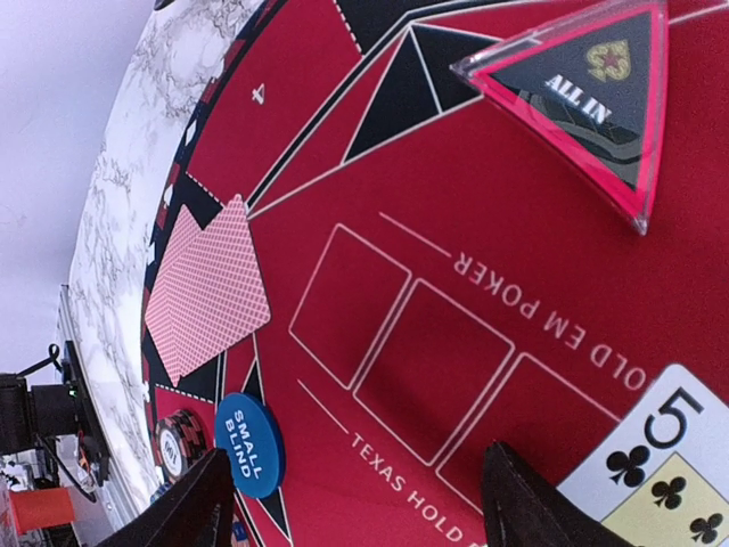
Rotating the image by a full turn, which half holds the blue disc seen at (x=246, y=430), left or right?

Left

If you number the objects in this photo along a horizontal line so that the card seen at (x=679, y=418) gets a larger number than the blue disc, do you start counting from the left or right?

Left

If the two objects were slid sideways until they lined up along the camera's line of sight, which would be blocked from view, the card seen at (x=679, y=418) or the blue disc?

The blue disc

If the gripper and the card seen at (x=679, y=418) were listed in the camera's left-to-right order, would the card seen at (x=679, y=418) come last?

Yes

